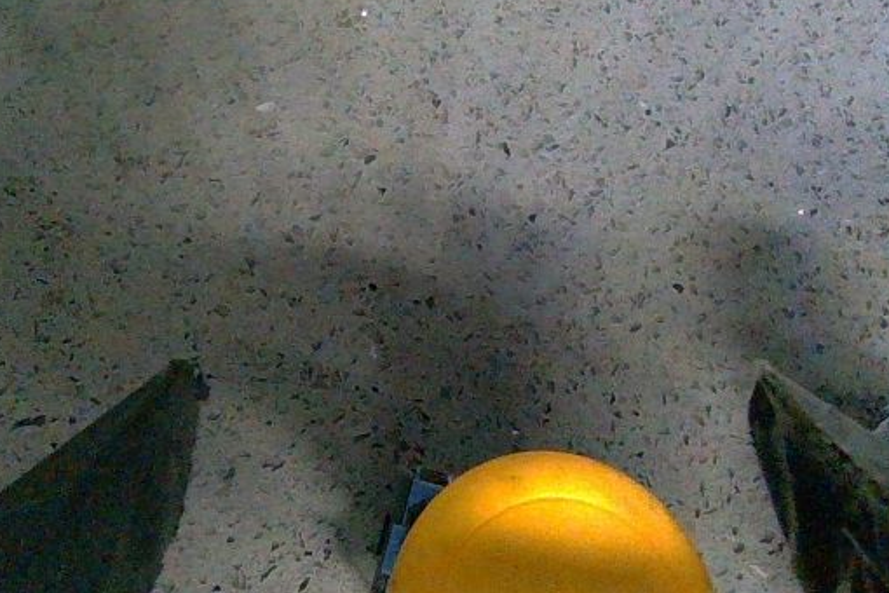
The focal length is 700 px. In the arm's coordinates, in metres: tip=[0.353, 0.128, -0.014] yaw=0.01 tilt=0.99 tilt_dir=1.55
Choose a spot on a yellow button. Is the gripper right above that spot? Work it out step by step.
Yellow button: pixel (551, 557)
Where the gripper would land: (427, 455)
Error right in the picture ≈ 0.006 m
Error up in the picture ≈ -0.023 m
Picture right, in the arm's axes = (cos(yaw), sin(yaw)) = (cos(0.01), sin(0.01)) = (1.000, 0.010)
Picture up, in the arm's axes = (-sin(yaw), cos(yaw)) = (-0.010, 1.000)
Move = error right × picture right + error up × picture up = 0.006 × (1.000, 0.010) + (-0.023) × (-0.010, 1.000) = (0.006, -0.023) m
New position = tip + move = (0.353, 0.128) + (0.006, -0.023) = (0.359, 0.105) m
Length of the move = √(0.006² + (-0.023)²) = 0.024 m
Lined up (within 0.02 m)? 0.024 ≥ 0.02, so no
